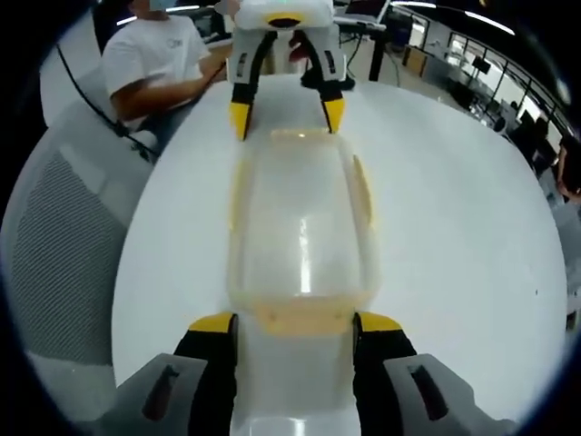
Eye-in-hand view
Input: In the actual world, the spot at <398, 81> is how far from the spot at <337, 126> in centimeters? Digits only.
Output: 353.8
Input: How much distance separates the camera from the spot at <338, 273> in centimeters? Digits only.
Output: 13.9
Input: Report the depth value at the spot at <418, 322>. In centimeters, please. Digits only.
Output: 11.7
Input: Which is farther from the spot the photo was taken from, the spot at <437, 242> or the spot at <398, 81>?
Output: spot at <398, 81>
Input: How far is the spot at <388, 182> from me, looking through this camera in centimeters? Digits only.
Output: 18.2
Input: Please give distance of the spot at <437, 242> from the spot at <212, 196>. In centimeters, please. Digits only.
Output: 22.3
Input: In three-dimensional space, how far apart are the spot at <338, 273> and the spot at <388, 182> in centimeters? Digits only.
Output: 11.3
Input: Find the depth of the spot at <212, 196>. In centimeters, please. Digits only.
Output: 17.2
